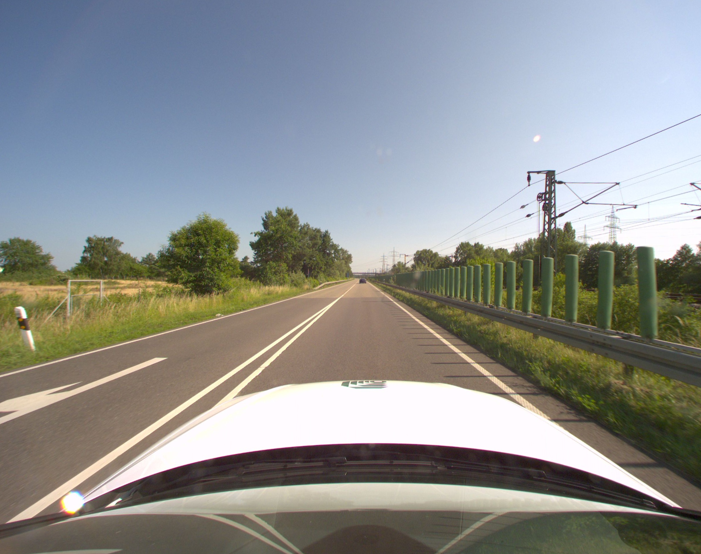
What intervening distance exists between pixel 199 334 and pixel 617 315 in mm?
10604

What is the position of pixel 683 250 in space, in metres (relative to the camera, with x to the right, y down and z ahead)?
(89.55, -7.12, 70.77)

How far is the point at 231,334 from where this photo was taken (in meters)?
7.79

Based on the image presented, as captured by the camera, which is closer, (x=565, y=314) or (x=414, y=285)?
(x=565, y=314)

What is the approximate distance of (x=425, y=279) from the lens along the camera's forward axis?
1610 cm

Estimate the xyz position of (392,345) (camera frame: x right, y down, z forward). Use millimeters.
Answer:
(949, 1526, 6165)

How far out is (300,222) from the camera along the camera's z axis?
37.3 metres

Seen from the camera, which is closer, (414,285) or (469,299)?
(469,299)

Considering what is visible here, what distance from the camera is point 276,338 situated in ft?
23.4

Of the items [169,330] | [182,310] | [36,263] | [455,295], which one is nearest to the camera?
[169,330]

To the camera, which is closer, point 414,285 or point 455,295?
point 455,295

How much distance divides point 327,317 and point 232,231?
11070mm

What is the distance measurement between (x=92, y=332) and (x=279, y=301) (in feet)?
35.5

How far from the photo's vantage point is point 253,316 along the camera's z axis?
11.4 meters

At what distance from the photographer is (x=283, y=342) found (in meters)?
6.72

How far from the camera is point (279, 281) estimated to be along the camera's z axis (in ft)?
103

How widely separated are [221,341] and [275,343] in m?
1.48

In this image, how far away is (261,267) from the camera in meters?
30.8

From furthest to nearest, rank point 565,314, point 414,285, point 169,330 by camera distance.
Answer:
1. point 414,285
2. point 169,330
3. point 565,314

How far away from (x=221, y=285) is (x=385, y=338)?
565 inches

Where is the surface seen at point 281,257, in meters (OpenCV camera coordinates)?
(-8.29, -2.30, 33.57)

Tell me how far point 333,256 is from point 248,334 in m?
55.0

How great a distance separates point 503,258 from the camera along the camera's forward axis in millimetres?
72615
